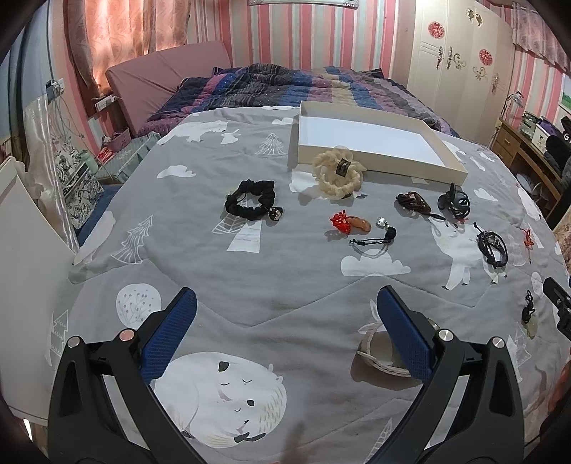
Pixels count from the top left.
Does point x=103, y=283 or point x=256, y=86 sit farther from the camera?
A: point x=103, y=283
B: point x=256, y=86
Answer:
B
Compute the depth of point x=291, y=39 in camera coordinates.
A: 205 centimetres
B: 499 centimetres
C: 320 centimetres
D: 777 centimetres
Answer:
A
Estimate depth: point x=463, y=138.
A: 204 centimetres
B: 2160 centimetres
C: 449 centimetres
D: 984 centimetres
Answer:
A
